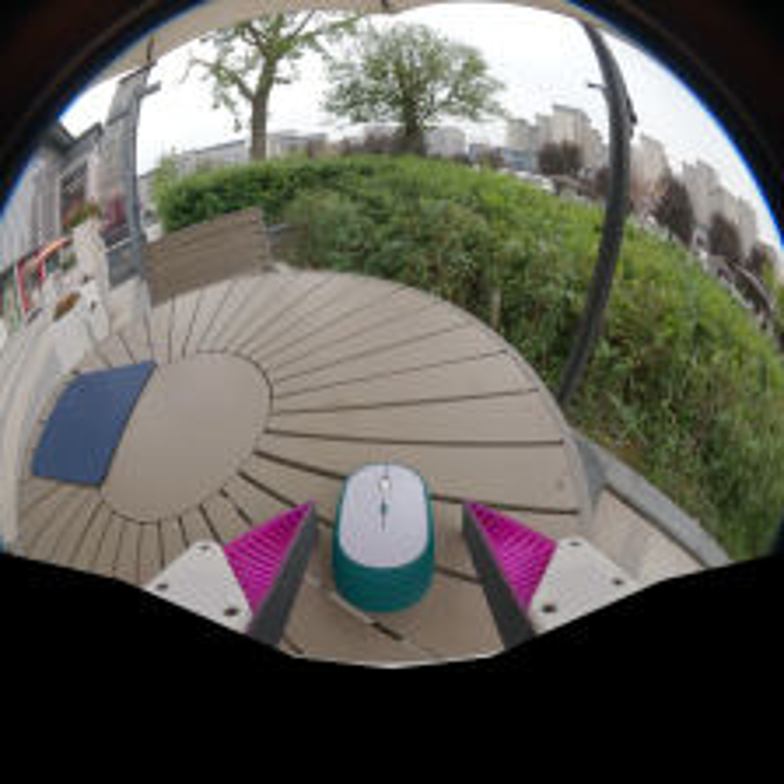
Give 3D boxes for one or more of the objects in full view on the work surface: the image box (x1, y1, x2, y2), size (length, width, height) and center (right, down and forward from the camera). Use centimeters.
- teal and white computer mouse: [332, 462, 434, 612]; [9.6, 5.6, 3.1]; [-0.4, 8.8, 17.2] cm

